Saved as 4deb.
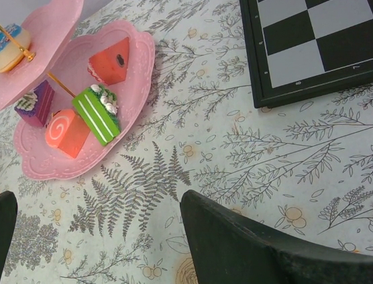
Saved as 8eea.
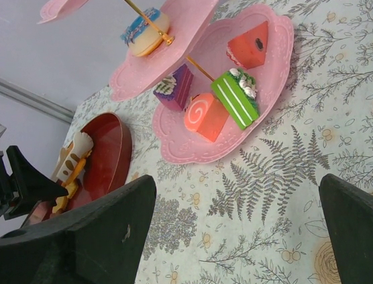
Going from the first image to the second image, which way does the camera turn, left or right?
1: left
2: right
1
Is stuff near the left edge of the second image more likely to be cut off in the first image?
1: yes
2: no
1
